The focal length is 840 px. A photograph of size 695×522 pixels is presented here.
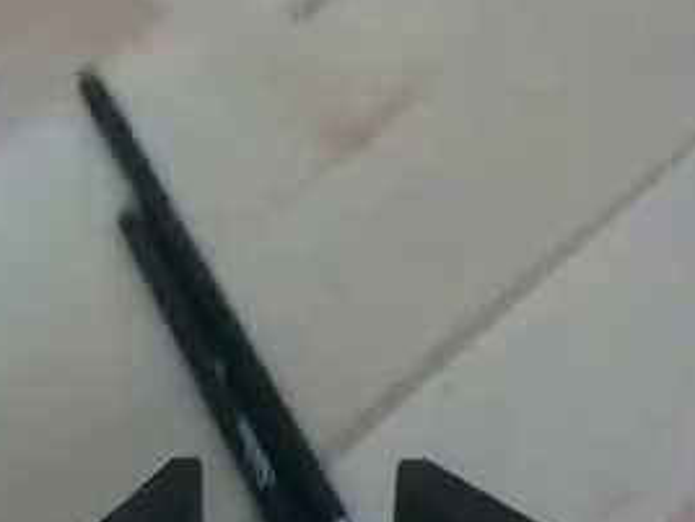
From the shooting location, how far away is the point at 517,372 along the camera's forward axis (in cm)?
15.7

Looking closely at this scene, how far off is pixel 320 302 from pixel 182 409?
0.107ft

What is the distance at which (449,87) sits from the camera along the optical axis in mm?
184

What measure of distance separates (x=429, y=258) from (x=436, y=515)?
8.3 cm

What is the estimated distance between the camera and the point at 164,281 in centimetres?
15.5

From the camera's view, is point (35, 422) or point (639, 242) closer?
point (35, 422)

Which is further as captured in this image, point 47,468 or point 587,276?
point 587,276

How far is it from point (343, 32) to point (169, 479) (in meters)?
0.122

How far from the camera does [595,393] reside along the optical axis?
15.7 centimetres

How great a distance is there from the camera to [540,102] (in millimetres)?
185

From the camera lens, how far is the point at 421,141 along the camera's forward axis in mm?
178

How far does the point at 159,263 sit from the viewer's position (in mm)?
156

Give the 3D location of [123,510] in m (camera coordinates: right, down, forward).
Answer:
(-0.023, 0.026, 0.083)

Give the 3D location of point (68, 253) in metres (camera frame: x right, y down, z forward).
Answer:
(-0.054, -0.002, 0.157)

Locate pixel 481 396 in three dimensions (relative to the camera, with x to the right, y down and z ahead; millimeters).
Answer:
(23, 24, 155)

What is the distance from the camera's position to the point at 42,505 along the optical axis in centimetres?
13.6

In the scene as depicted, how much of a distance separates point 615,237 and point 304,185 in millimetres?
61

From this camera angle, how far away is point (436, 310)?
16.1cm

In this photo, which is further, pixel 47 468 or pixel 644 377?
pixel 644 377

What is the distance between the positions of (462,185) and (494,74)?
0.029 meters
